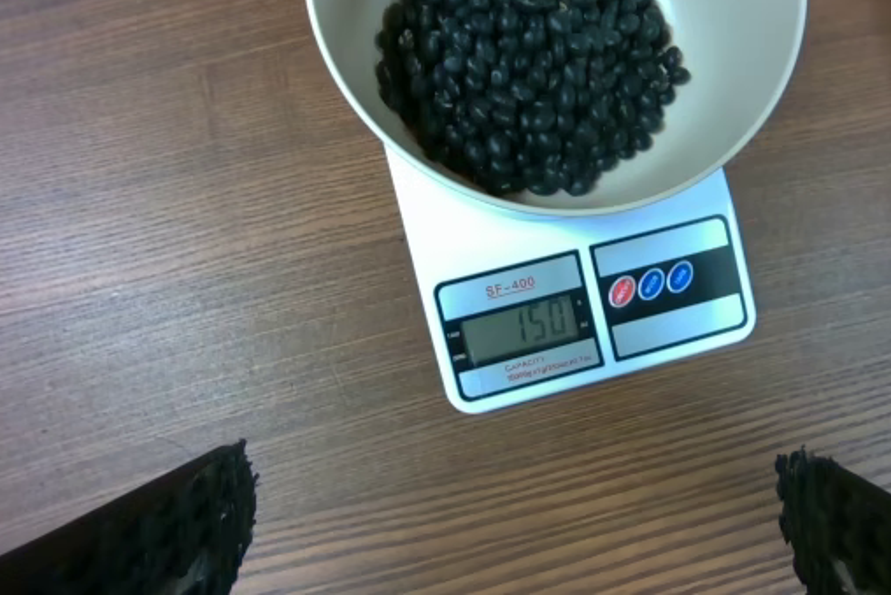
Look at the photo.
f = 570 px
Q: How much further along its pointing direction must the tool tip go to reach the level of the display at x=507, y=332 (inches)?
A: 6.0 in
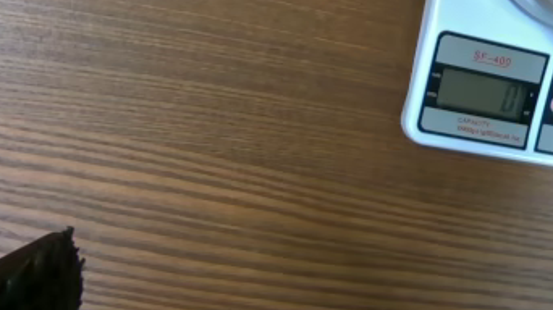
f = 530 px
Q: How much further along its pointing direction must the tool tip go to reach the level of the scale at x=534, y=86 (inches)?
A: 7.5 in
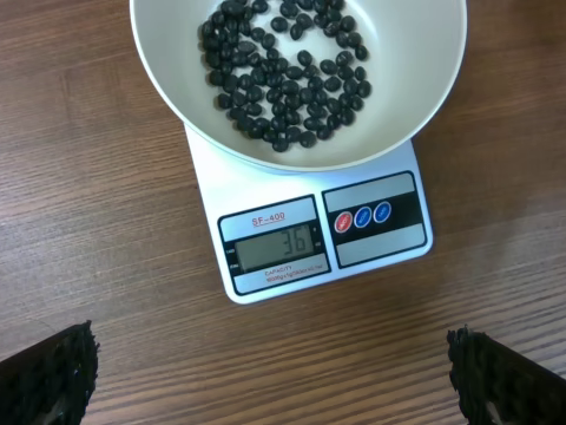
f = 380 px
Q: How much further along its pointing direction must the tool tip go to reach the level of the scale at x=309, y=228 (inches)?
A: 6.3 in
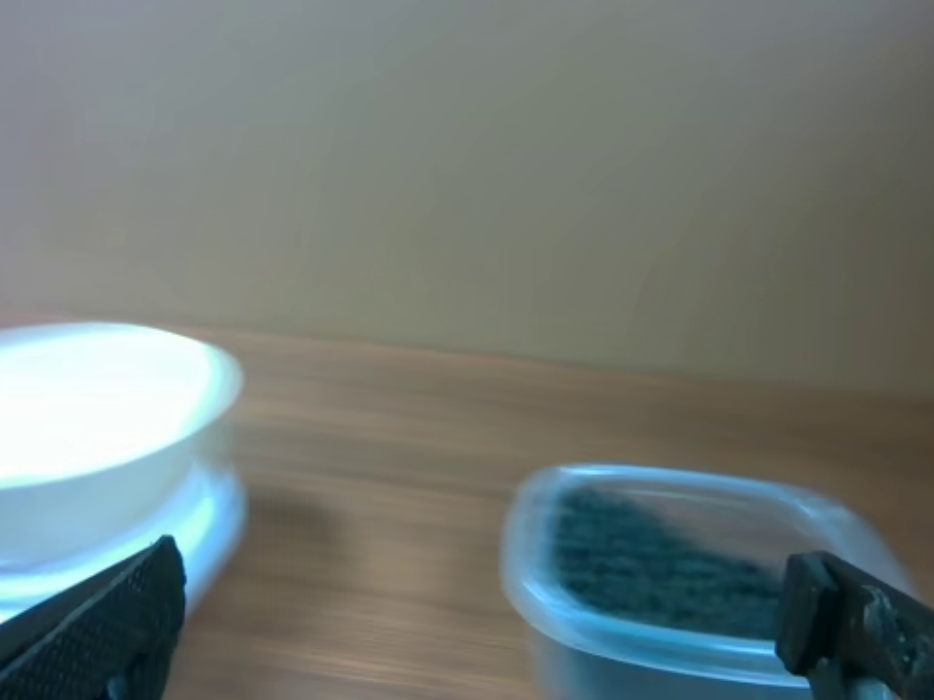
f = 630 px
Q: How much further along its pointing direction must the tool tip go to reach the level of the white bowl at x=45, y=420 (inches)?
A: 9.9 in
